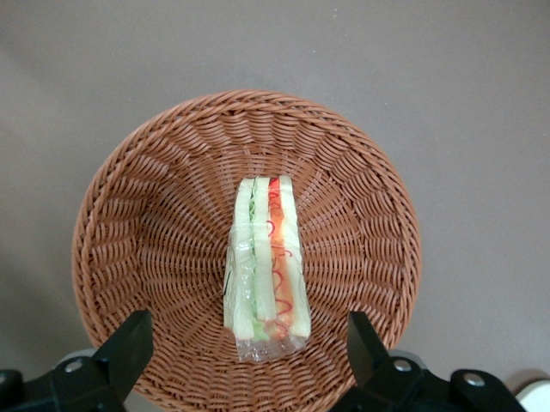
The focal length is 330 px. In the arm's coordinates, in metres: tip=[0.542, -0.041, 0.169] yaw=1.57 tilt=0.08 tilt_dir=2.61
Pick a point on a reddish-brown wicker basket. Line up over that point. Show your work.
Reddish-brown wicker basket: pixel (155, 215)
Going straight down, the gripper lands at: (255, 276)
Gap right in the picture ≈ -0.096 m
Gap up in the picture ≈ 0.035 m
Picture right, in the arm's axes = (cos(yaw), sin(yaw)) = (cos(1.57), sin(1.57)) = (0.001, 1.000)
Picture up, in the arm's axes = (-sin(yaw), cos(yaw)) = (-1.000, 0.001)
Move = gap right * picture right + gap up * picture up = -0.096 * (0.001, 1.000) + 0.035 * (-1.000, 0.001) = (-0.035, -0.096) m
Goal = tip + move = (0.542, -0.041) + (-0.035, -0.096) = (0.507, -0.137) m
Length of the move = sqrt((-0.035)^2 + (-0.096)^2) = 0.102 m
Already lined up (within 0.02 m)? 0.102 >= 0.02, so no
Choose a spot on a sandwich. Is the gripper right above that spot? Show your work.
Sandwich: pixel (265, 266)
Going straight down, the gripper lands at: (255, 276)
Gap right in the picture ≈ 0.006 m
Gap up in the picture ≈ 0.006 m
Picture right, in the arm's axes = (cos(yaw), sin(yaw)) = (cos(1.57), sin(1.57)) = (0.001, 1.000)
Picture up, in the arm's axes = (-sin(yaw), cos(yaw)) = (-1.000, 0.001)
Move = gap right * picture right + gap up * picture up = 0.006 * (0.001, 1.000) + 0.006 * (-1.000, 0.001) = (-0.006, 0.006) m
Goal = tip + move = (0.542, -0.041) + (-0.006, 0.006) = (0.536, -0.035) m
Length of the move = sqrt((-0.006)^2 + 0.006^2) = 0.008 m
Lined up (within 0.02 m)? 0.008 < 0.02, so yes
